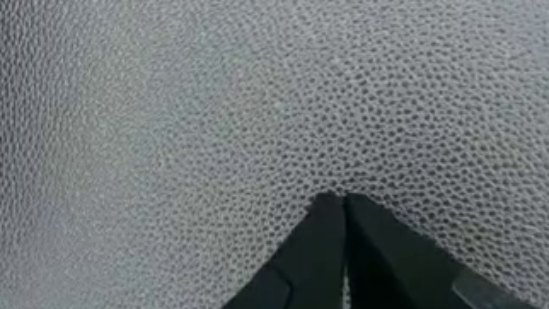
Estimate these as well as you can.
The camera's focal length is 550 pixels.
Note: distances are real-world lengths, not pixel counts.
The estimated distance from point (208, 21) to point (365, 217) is 2 inches.
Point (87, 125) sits 5 inches from the camera.
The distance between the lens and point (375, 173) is 4 inches.
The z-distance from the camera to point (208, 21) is 4 inches.
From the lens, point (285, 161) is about 4 inches away.
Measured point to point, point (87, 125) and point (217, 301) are 2 inches apart.
